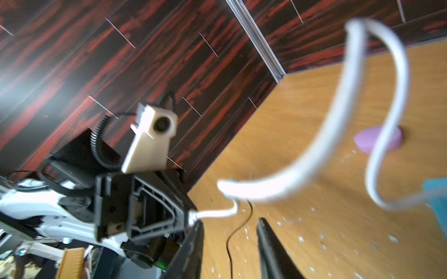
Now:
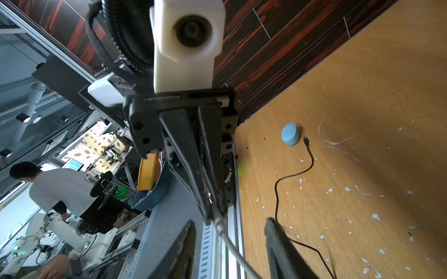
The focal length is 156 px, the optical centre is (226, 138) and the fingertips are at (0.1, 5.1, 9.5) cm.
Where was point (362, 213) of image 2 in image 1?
[293, 240]
